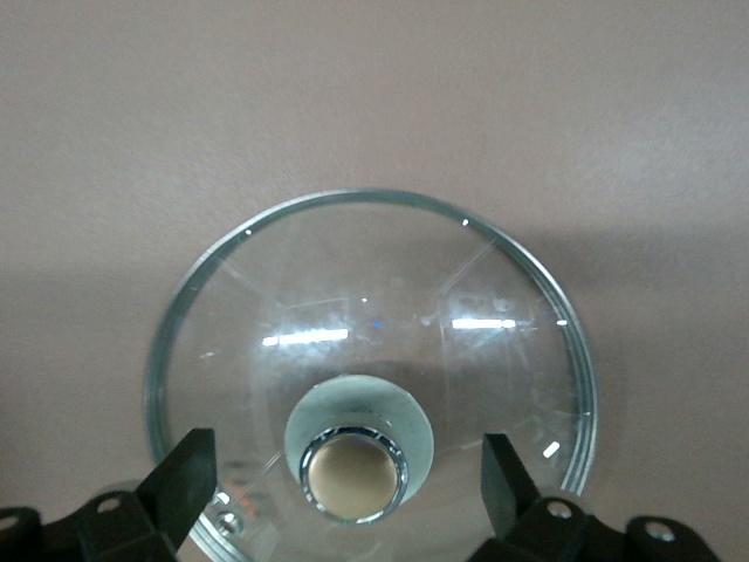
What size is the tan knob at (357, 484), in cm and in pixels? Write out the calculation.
Physical size: about 3.5 cm
Endpoints: (328, 441), (376, 513)
Apparent size = sqrt((376 - 328)^2 + (513 - 441)^2) = 87 px
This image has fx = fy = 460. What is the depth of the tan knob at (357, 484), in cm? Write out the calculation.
Depth = focal length * physical size / apparent size = 460 * 3.5 / 87 = 18.5 cm
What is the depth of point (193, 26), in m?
0.23
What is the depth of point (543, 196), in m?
0.23
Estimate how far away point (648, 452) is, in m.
0.25
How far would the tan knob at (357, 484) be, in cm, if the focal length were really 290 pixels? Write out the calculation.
Depth = focal length * physical size / apparent size = 290 * 3.5 / 87 = 11.7 cm
